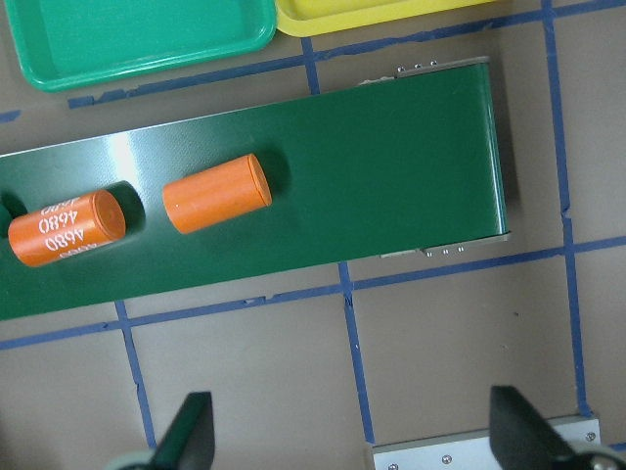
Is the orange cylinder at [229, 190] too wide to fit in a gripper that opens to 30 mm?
yes
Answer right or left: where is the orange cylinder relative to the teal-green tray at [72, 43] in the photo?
right
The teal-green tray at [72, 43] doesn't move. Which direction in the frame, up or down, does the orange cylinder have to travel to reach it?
up
